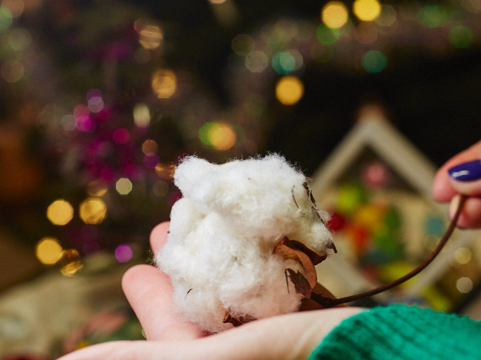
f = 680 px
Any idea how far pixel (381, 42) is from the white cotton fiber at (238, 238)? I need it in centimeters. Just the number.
38.7
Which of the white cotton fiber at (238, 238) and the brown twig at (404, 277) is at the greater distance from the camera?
brown twig
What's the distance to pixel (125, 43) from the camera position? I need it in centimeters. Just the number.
43.5
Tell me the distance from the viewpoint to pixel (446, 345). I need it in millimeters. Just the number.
198
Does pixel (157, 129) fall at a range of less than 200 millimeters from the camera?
Nope
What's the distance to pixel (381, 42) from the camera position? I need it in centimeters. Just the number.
56.0
